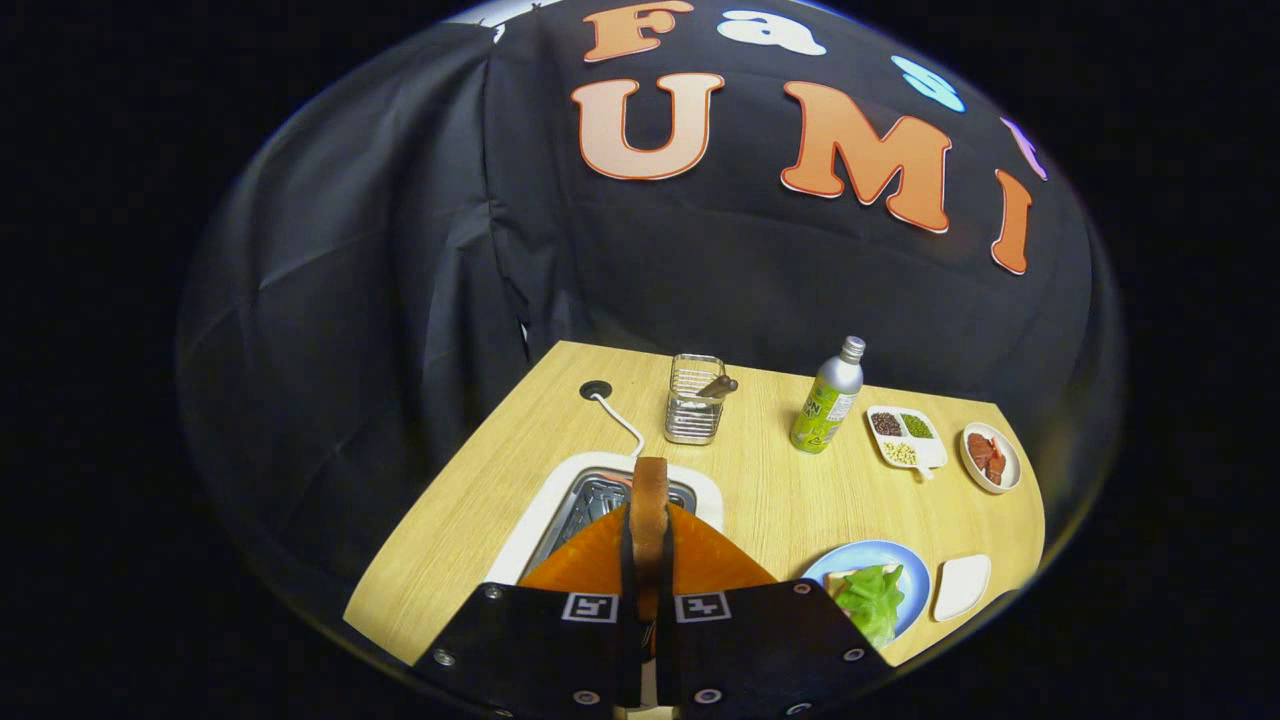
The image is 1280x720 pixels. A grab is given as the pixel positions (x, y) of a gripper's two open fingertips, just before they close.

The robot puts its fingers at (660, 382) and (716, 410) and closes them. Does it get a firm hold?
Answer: No

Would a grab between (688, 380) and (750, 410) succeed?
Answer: Yes

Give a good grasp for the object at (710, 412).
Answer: [[689, 380], [750, 410]]

